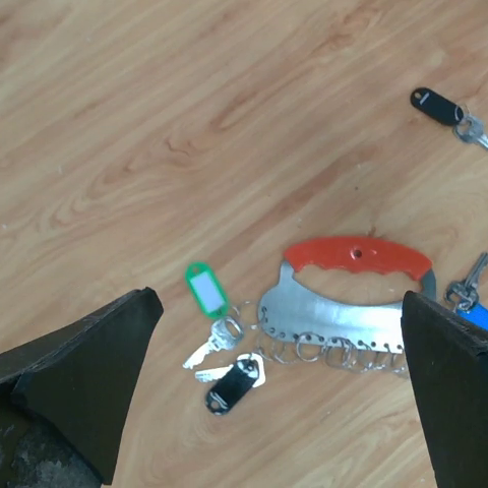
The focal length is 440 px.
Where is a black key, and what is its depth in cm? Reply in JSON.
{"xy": [445, 112], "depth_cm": 37.3}
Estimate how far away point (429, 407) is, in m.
0.122
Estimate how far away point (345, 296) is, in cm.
34.9
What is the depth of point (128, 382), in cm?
12.8
